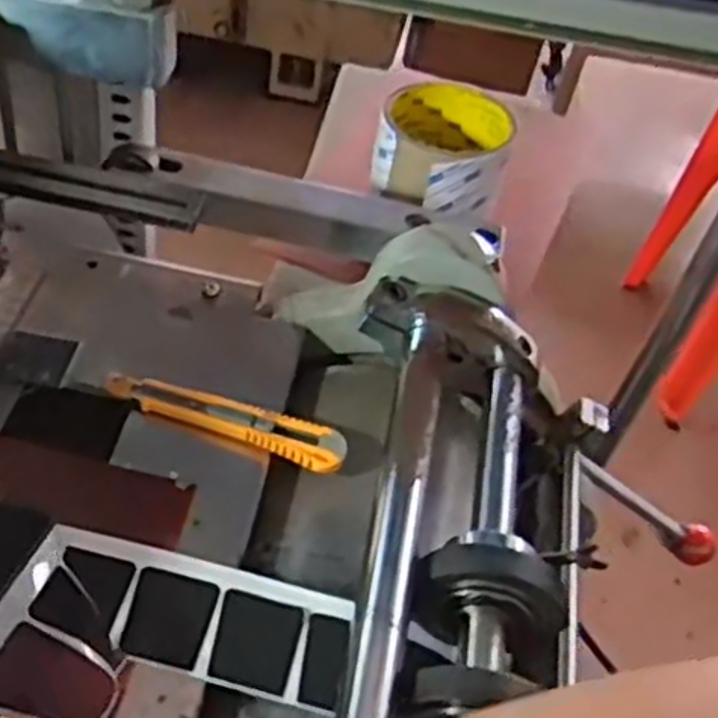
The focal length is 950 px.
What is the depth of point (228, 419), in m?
0.496
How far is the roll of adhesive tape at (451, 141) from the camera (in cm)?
61.9
